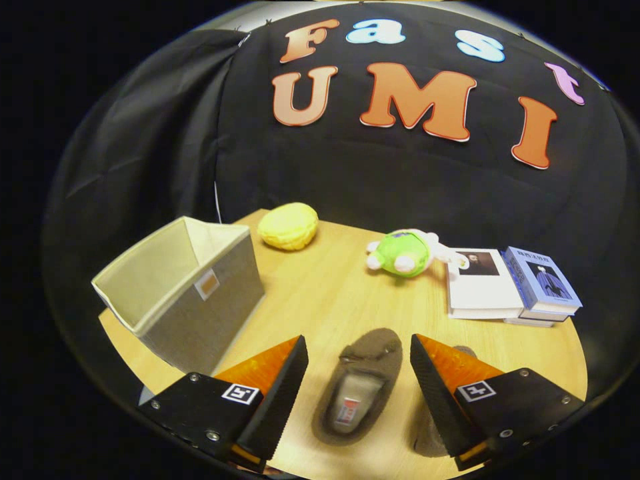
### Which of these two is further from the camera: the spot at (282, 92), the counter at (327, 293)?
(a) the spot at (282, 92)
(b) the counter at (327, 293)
a

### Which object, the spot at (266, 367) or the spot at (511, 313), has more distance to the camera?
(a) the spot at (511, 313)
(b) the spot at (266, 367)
a

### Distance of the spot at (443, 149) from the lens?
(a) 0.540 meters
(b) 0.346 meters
a

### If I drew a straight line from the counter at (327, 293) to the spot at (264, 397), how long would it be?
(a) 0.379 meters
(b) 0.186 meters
a

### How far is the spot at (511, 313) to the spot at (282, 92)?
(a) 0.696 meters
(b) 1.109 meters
b

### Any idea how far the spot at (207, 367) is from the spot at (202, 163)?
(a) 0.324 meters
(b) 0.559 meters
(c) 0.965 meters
c

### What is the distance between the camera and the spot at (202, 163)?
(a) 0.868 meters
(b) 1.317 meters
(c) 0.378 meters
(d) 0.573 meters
a

